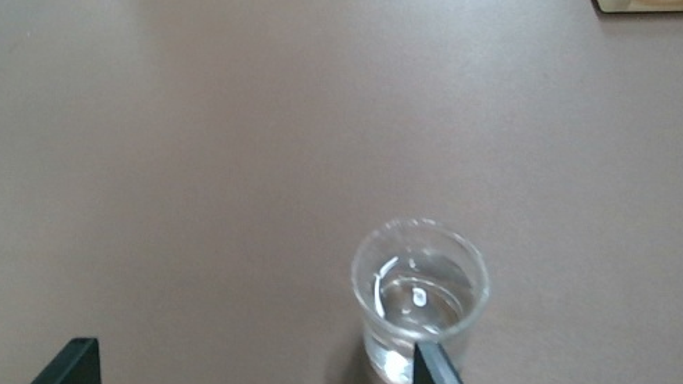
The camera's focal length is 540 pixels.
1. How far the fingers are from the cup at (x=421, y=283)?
10.0 centimetres.
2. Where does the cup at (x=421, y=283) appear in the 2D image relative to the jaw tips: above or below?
Above.
